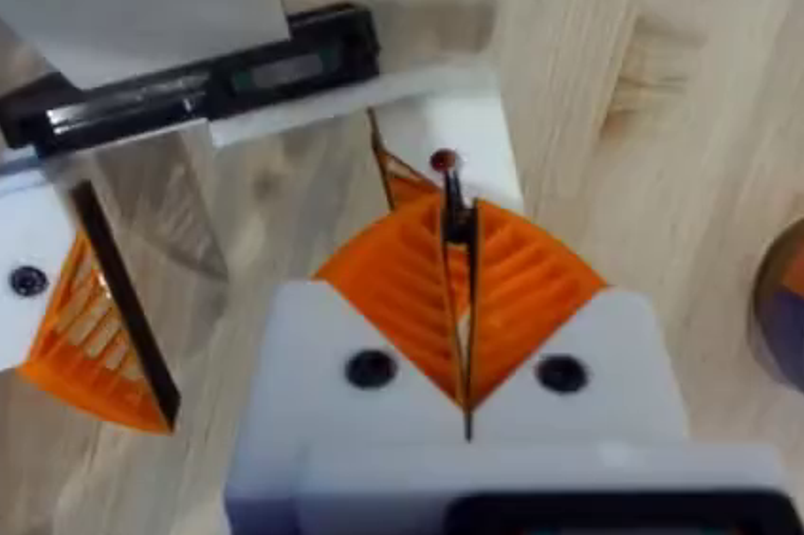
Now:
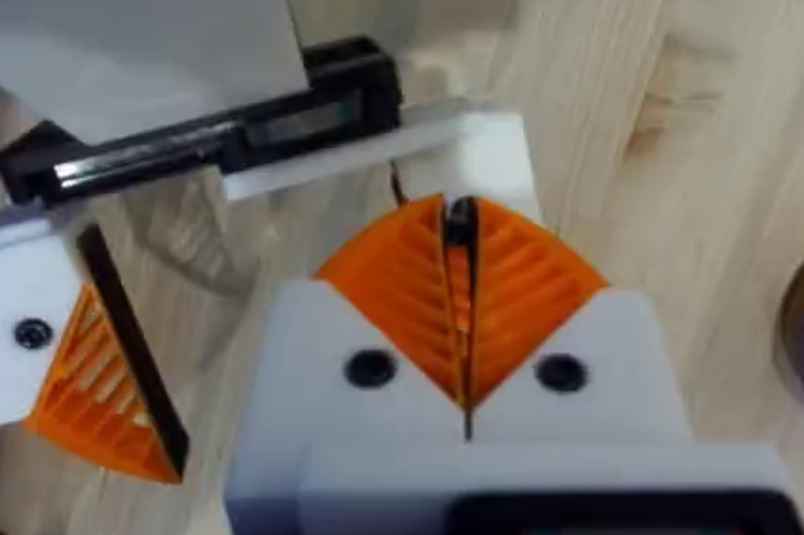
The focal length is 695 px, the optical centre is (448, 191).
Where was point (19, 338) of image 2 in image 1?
[15, 285]
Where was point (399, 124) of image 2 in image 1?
[377, 73]
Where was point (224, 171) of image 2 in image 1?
[210, 119]
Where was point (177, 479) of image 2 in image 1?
[168, 429]
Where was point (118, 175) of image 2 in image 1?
[108, 122]
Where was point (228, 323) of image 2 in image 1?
[214, 305]
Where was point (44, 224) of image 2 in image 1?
[38, 175]
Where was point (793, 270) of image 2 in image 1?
[765, 248]
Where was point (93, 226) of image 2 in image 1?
[86, 181]
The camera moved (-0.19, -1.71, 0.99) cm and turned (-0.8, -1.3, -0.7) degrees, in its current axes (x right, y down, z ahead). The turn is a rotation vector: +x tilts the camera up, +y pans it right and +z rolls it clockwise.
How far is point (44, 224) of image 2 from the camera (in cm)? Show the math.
Match in image 1: (38, 175)
Lens distortion: small
Without the rotation = (38, 175) rotated by (0.8, 1.3, 0.7) degrees = (59, 161)
Parallax in y = 161 - 224 = -63 px
Pixels from centre = 161 - 191 = -30 px
Depth = (focal length * move down - pixels from centre * move ahead) / parallax = (695 * (-1.71) - (-30) * 0.99) / (-63) = (-1188.45 - (-29.7)) / (-63) = -1158.75 / (-63) = 18.4 cm
